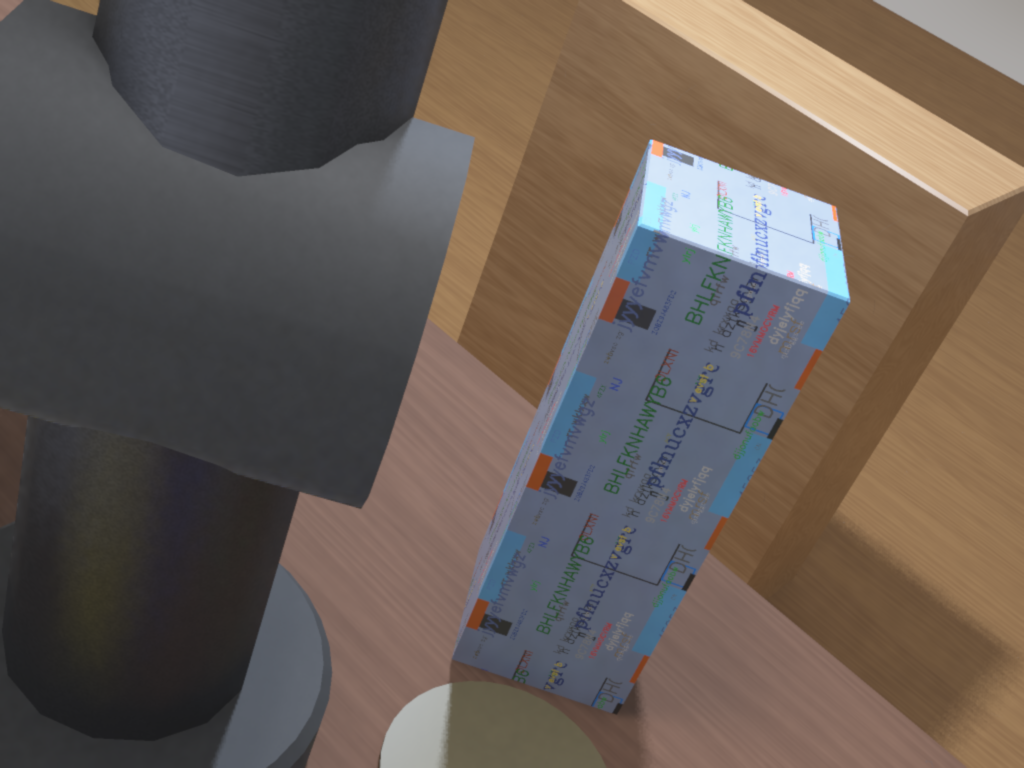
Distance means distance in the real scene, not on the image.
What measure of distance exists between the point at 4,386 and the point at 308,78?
104 mm

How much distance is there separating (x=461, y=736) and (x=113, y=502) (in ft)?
0.63

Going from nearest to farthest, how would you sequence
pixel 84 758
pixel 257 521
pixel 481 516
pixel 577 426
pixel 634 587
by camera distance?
pixel 257 521 → pixel 84 758 → pixel 577 426 → pixel 634 587 → pixel 481 516

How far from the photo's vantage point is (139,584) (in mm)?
354

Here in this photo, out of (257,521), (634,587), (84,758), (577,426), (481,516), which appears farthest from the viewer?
(481,516)

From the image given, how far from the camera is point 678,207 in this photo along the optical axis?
1.343ft

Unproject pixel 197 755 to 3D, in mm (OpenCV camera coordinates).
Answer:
(-98, 116, 399)

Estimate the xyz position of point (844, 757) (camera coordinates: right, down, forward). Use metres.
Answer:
(0.139, 0.156, 0.534)

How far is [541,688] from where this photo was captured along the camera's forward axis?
510mm

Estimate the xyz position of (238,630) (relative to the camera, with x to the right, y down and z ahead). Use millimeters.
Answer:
(-83, 75, 389)

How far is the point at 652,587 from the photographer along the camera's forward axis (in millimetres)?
472

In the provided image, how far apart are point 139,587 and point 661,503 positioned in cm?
18.3

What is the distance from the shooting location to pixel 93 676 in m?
0.38

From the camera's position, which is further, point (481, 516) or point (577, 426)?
point (481, 516)

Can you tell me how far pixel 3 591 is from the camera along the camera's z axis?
0.42m

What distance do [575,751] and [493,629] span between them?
0.06 m

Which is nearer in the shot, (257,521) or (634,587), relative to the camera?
(257,521)

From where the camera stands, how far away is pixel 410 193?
30.1 cm

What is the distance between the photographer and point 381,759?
45.7 centimetres

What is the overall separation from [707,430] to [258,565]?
0.509 feet

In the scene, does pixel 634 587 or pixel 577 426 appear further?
pixel 634 587

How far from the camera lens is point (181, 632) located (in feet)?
1.21
